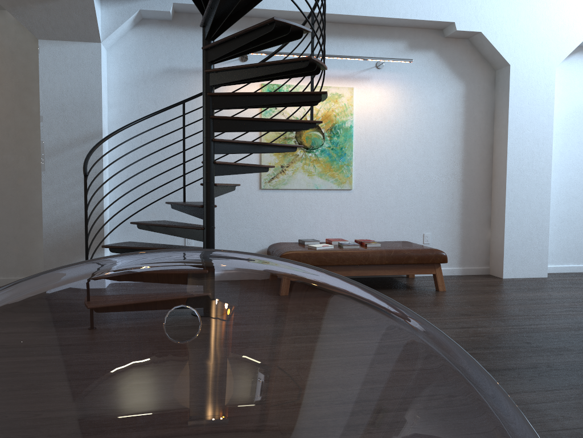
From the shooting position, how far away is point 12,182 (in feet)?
17.6

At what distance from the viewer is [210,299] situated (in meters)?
0.55

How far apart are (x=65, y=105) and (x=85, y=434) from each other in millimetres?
5292

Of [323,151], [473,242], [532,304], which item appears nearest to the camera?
[532,304]

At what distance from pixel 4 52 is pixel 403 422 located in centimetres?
605

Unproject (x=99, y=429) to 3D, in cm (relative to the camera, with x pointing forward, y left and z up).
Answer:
(49, 19, -21)

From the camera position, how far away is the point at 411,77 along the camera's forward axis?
6073 mm

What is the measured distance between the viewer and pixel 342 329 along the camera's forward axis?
53 centimetres

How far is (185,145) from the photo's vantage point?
16.9 feet

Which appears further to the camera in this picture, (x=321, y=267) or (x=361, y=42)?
(x=361, y=42)

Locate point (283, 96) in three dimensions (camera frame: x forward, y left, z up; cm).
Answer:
(415, 7, 100)

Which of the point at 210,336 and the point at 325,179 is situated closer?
the point at 210,336

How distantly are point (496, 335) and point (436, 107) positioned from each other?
3273 millimetres

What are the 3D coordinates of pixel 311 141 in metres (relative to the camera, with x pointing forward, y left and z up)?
(5.90, -0.24, 0.90)

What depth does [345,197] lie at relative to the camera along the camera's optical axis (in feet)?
19.8

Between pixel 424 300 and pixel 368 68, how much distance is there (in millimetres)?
2808

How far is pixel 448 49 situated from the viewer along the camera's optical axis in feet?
20.1

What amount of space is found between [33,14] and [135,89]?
1.16m

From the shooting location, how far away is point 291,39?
12.3 feet

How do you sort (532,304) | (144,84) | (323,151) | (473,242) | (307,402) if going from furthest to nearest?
(473,242)
(323,151)
(144,84)
(532,304)
(307,402)

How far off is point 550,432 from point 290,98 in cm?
295

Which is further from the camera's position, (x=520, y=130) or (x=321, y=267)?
(x=520, y=130)

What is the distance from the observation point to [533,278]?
242 inches
